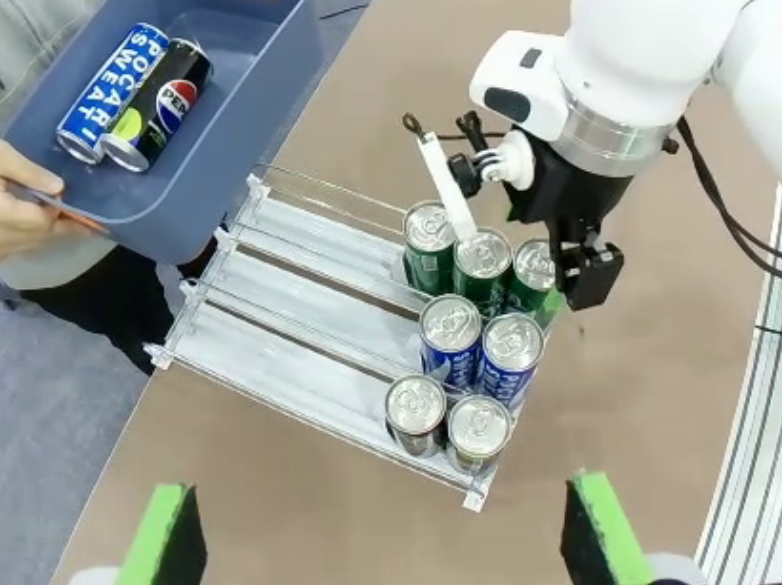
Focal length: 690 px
(1) Does the blue can at (451, 324) fit in 12cm of space side to side?
Solution: Yes
(2) From the rack at (298, 319), how far is the black can at (172, 90)? A rough figure will do.
Solution: Approximately 28cm
(3) Work out how far the blue-and-white can at (107, 92) is from the blue can at (451, 324). A rough figure will do.
Solution: Approximately 36cm
